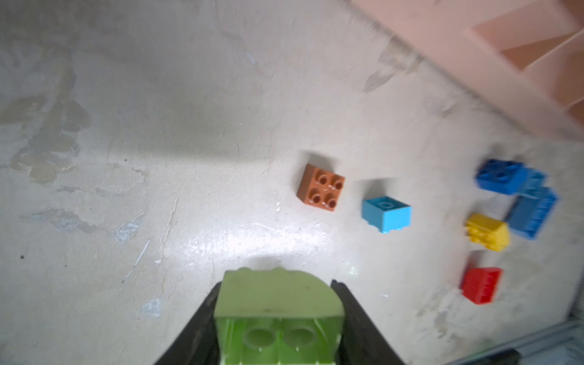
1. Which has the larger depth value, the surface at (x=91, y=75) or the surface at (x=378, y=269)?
The surface at (x=378, y=269).
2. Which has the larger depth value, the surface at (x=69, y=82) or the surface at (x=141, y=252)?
The surface at (x=141, y=252).
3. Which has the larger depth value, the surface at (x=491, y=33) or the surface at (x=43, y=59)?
The surface at (x=491, y=33).
